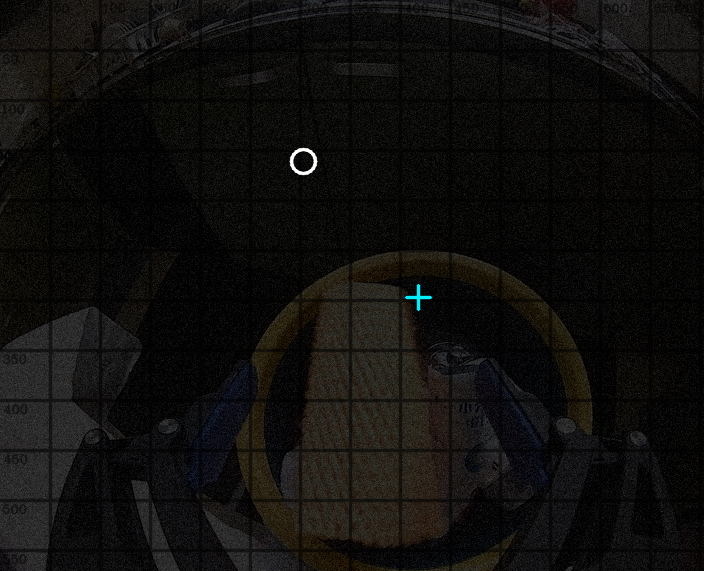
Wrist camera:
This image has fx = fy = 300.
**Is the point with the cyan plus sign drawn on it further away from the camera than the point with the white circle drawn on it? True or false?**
False

